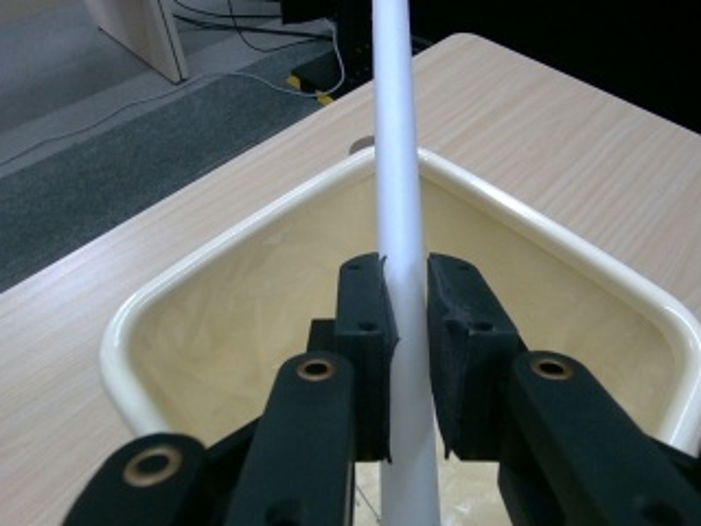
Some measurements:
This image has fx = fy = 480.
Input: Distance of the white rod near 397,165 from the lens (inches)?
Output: Around 4.6 inches.
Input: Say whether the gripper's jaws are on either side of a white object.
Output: Yes, the black jaws are on either side of a long white rod.
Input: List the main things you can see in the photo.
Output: A black gripper, a white rod, a cream-coloured bin, a light wooden table, some cables and a grey carpeted floor are in view.
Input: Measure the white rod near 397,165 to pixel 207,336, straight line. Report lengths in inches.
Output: Around 4.7 inches.
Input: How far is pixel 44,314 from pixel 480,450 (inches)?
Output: Around 13.6 inches.
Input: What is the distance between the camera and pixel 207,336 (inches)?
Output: Around 7.8 inches.
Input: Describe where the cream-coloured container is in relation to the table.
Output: The cream-coloured container is on the light wooden table.
